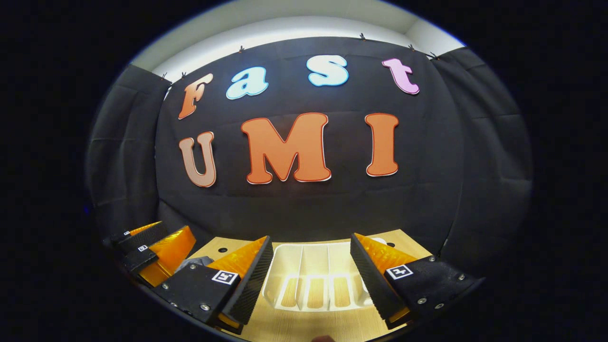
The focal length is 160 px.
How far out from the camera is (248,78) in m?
0.532

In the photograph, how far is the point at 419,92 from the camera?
49.5 cm

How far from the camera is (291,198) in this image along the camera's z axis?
0.651m

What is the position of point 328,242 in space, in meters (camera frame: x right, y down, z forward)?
(0.118, 0.389, 0.709)

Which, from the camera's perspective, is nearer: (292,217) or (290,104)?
(290,104)

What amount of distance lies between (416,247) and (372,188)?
0.402 meters

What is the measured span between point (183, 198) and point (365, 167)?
1.015 meters

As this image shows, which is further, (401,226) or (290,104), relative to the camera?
(401,226)

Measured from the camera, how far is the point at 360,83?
1.668ft

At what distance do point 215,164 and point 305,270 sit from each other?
0.636m

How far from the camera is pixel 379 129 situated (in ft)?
1.784

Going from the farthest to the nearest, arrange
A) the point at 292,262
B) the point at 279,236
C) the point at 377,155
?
the point at 279,236
the point at 377,155
the point at 292,262

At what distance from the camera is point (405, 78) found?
481 mm

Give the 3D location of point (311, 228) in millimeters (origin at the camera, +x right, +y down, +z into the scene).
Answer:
(27, 290, 703)

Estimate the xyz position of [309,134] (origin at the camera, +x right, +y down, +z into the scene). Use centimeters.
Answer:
(1.6, -17.7, 55.9)

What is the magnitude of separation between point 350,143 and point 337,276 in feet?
1.872

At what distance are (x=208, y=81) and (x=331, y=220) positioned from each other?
41.27 inches

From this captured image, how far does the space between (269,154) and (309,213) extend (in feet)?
1.131

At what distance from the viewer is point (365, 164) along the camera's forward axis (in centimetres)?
58.8

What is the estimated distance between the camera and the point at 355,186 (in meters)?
0.621

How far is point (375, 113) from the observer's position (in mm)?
529

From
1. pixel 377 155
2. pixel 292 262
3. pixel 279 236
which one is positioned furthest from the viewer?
pixel 279 236
